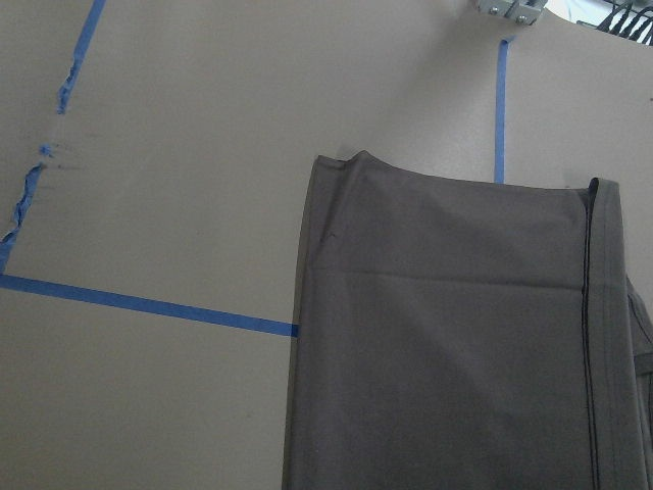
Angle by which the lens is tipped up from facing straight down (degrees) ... 21
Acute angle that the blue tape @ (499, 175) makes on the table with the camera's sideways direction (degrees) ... 80
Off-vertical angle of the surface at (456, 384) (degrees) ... 89
